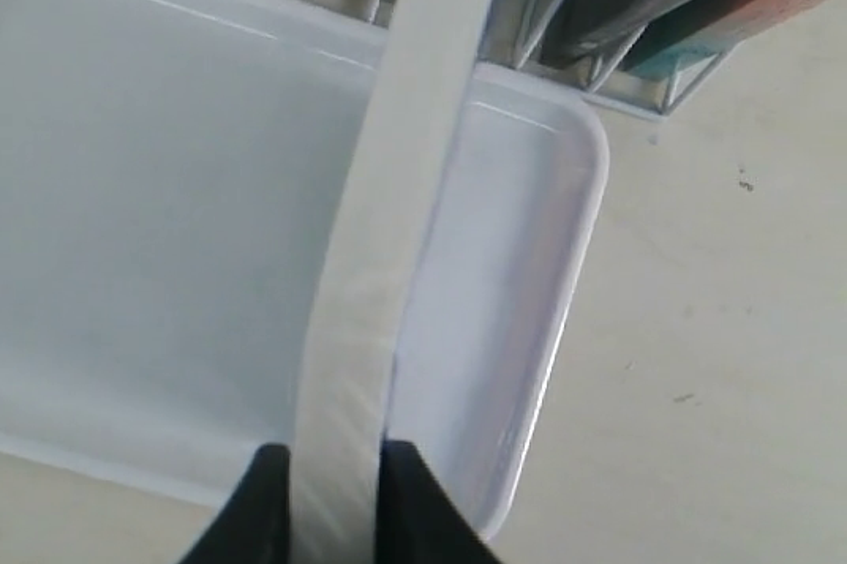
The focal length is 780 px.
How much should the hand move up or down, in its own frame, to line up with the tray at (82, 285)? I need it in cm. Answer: Move 2.7 centimetres down.
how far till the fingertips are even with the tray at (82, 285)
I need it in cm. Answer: Approx. 17.4 centimetres.
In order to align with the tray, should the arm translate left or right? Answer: Left, as far as I can tell.
